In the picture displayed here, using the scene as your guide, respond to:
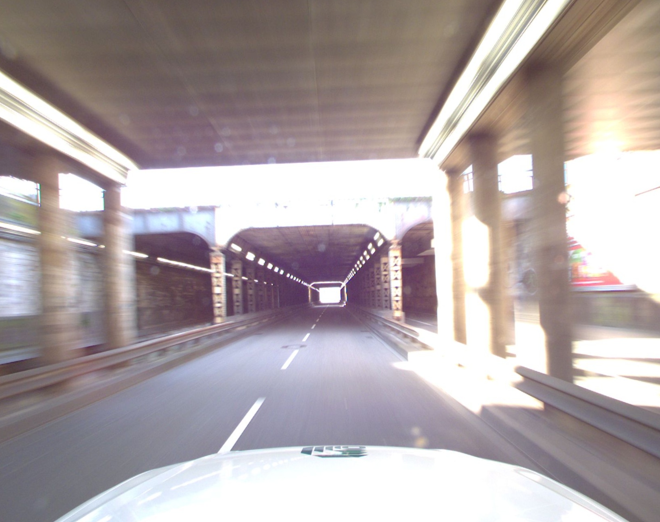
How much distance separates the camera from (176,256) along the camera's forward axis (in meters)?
25.6

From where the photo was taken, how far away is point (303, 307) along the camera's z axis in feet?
185

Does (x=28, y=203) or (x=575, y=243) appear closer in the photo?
(x=575, y=243)

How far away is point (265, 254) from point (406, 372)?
19.9 meters

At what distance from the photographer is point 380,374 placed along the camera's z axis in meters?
7.86

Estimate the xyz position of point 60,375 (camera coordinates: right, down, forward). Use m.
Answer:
(-4.39, 1.83, 6.24)

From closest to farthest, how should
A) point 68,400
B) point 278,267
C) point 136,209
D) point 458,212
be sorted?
point 68,400
point 458,212
point 136,209
point 278,267

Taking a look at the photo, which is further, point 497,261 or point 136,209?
point 136,209

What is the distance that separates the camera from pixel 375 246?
71.7 ft

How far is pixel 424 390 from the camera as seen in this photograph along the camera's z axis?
6.47 meters

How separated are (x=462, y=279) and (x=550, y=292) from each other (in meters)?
4.00

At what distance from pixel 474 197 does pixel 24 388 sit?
7570 mm

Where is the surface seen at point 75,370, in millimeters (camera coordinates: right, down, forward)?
(-4391, 1862, 6623)

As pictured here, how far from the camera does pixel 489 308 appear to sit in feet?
21.9

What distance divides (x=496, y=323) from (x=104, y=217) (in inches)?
330

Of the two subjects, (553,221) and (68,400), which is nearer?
(553,221)

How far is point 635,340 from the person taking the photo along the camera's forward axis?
30.5 feet

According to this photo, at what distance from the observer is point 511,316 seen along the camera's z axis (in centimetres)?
591

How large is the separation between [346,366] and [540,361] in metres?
4.73

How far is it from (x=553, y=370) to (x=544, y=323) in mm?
554

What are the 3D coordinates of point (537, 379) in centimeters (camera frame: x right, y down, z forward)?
(221, 125, 413)

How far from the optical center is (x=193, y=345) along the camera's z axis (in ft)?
42.1

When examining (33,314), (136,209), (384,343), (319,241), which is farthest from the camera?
(319,241)
